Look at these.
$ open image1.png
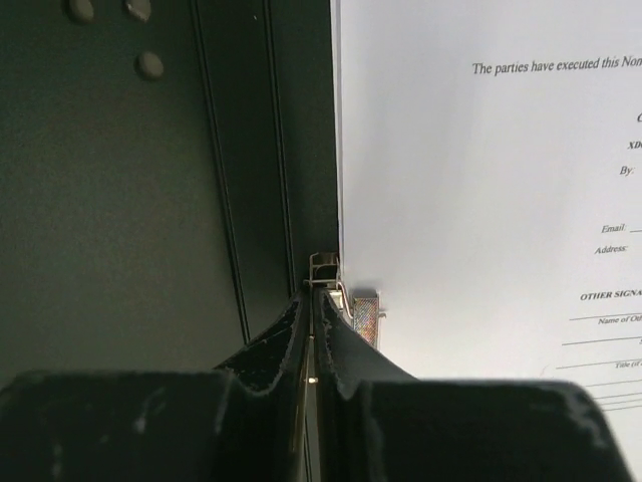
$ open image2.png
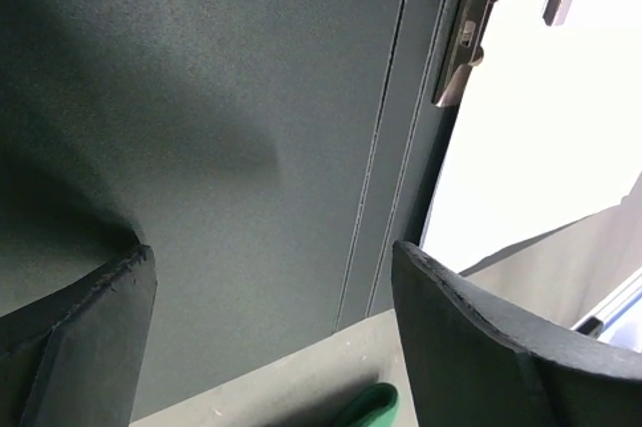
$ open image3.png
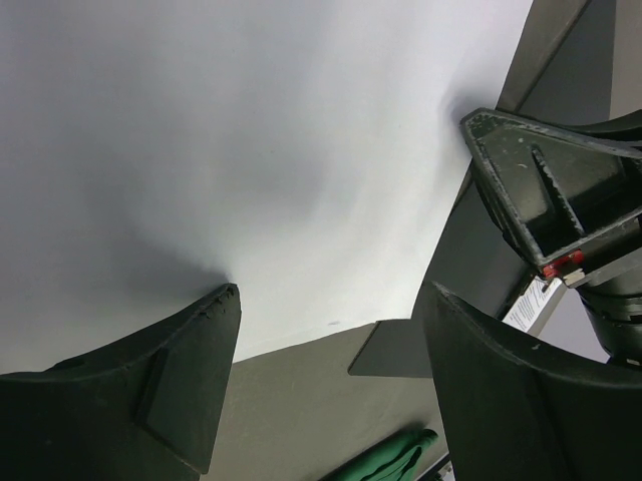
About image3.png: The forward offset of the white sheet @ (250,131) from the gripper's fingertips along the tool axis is 0.024 metres.
